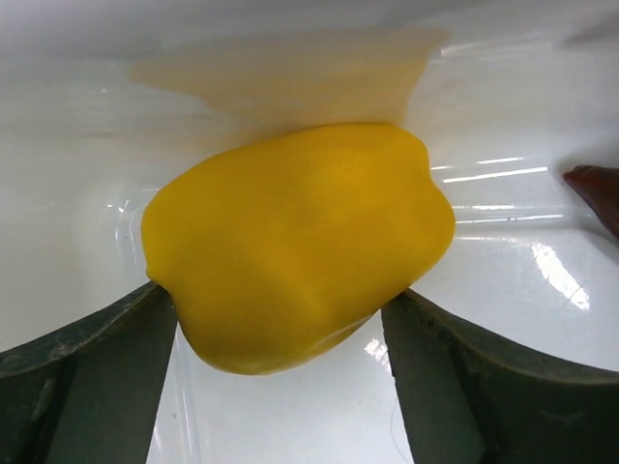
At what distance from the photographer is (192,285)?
0.409 feet

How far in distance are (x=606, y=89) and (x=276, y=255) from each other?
5.07 inches

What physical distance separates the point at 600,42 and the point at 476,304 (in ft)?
0.331

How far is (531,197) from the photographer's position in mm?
161

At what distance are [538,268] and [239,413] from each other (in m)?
0.146

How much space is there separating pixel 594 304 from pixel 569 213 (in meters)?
0.038

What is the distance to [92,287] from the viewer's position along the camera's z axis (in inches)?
7.68

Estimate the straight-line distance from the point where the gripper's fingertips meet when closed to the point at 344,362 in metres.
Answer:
0.058

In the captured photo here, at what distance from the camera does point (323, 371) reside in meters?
0.187

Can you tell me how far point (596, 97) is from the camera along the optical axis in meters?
0.150

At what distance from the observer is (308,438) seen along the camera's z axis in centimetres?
19.4

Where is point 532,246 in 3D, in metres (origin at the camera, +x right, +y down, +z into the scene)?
(0.085, 0.005, 0.164)

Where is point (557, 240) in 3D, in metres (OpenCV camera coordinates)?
(0.093, 0.003, 0.162)

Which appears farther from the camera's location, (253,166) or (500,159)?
(500,159)

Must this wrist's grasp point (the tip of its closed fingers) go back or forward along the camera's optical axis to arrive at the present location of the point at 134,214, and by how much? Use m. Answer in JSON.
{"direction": "forward", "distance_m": 0.039}

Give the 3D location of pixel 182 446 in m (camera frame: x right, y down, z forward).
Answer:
(-0.065, 0.109, 0.206)

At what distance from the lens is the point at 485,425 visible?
0.074 m

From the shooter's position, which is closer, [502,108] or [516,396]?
[516,396]

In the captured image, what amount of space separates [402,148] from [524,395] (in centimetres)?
9.6

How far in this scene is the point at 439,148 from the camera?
16.1 cm

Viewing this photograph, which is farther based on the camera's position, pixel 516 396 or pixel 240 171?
pixel 240 171

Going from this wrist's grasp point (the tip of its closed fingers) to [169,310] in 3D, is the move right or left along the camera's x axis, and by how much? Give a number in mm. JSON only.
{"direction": "left", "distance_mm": 34}

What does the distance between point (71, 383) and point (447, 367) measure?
2.95 inches

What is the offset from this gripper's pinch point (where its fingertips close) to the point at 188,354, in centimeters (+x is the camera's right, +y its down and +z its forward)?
(-4.7, 3.8, 4.7)

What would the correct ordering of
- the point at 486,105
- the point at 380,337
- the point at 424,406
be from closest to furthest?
the point at 424,406 < the point at 486,105 < the point at 380,337

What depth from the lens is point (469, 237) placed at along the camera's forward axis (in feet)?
0.547

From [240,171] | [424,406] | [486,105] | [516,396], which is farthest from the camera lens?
[486,105]
